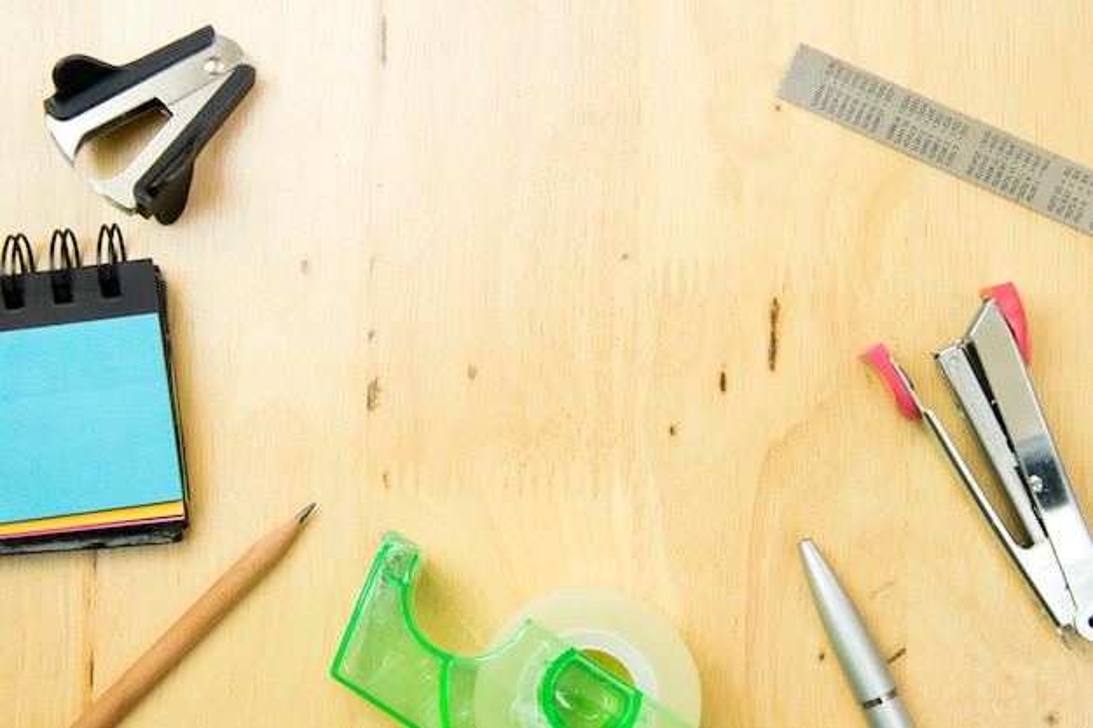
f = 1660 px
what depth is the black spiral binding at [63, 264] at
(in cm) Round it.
44 centimetres
